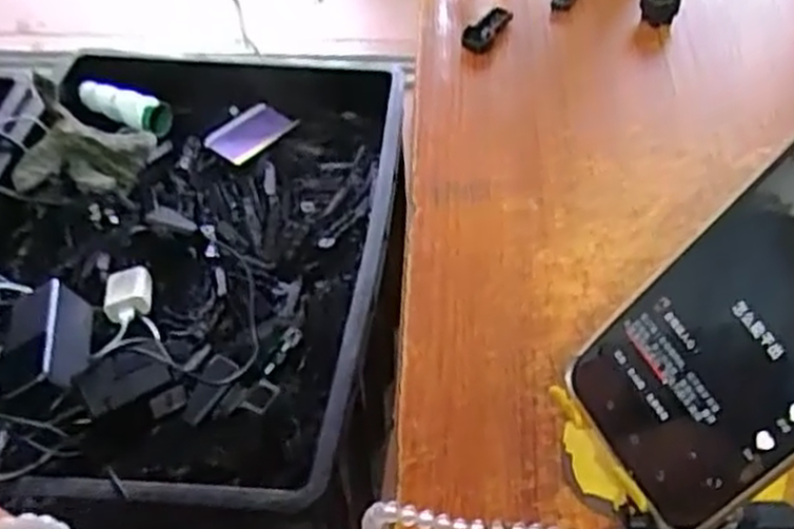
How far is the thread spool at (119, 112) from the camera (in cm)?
96.7
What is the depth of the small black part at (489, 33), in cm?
52.0
